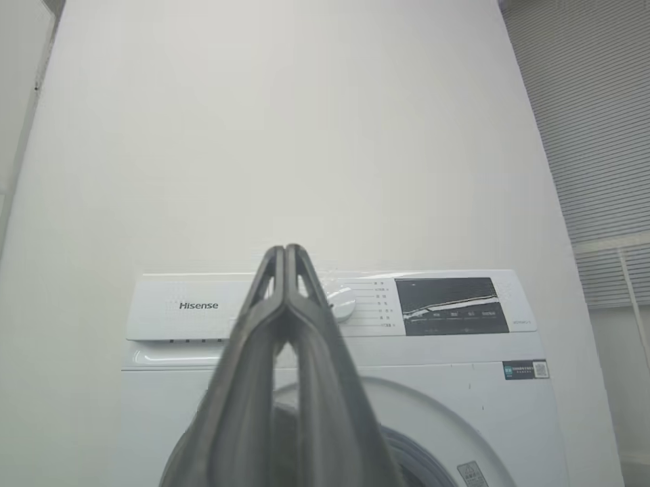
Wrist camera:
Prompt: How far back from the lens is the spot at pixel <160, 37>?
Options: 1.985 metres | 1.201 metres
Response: 1.201 metres

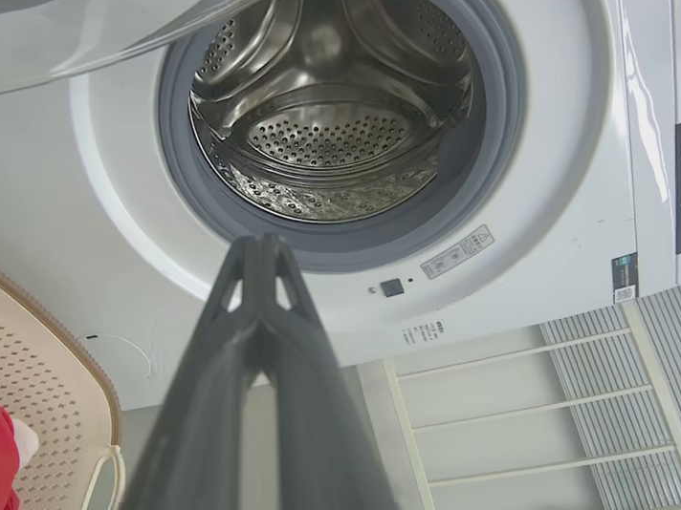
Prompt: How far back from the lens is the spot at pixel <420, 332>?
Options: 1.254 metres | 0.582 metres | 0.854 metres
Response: 0.582 metres

